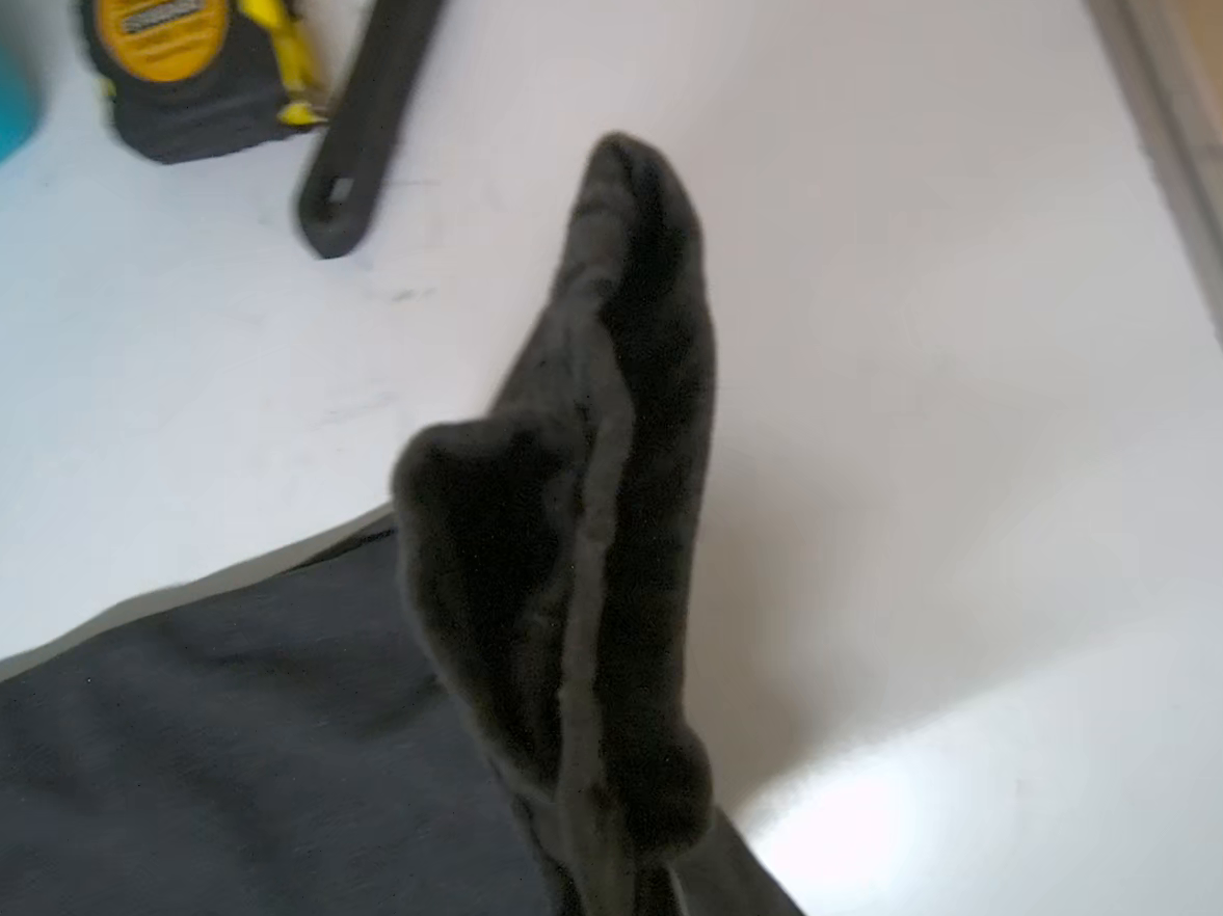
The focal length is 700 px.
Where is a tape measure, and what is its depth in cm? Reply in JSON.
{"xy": [198, 49], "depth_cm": 22.8}
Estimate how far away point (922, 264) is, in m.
0.251
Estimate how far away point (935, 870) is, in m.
0.250
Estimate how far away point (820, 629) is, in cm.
25.2
